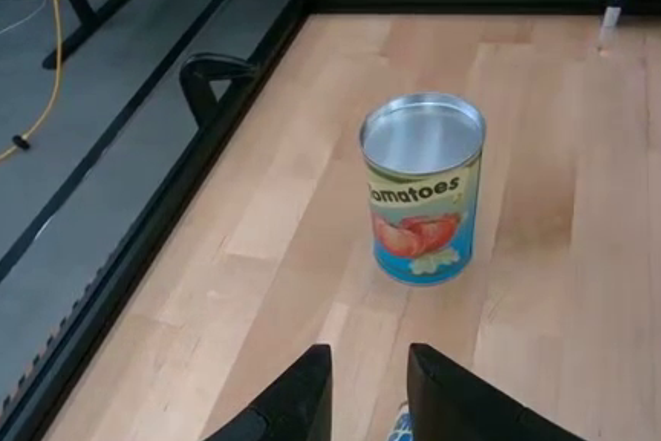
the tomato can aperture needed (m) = 0.060
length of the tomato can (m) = 0.118
